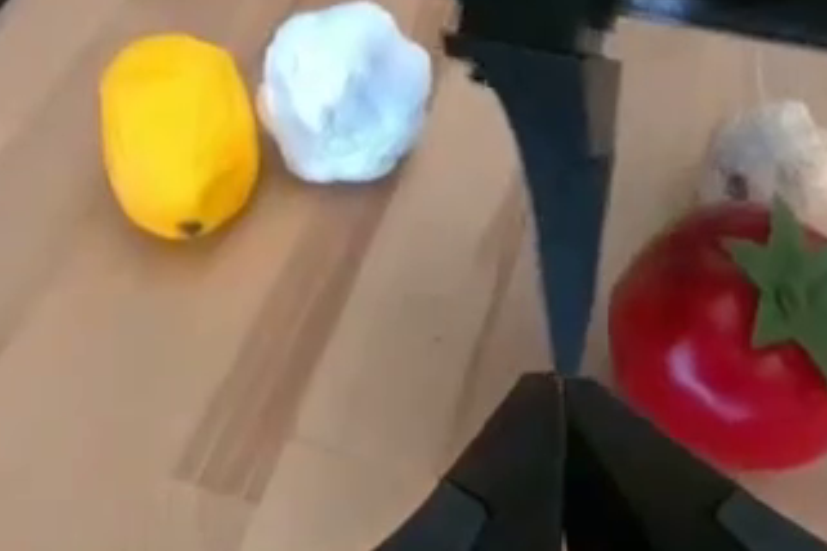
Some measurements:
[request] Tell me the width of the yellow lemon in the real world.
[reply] The yellow lemon is approximately 1.7 in in width.
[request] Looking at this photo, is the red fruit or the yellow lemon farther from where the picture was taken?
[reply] Depth comparison of the red fruit and the yellow lemon: the farther is the yellow lemon.
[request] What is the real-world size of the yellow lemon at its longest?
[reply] Measured along its longest side, the yellow lemon is about 2.5 in.
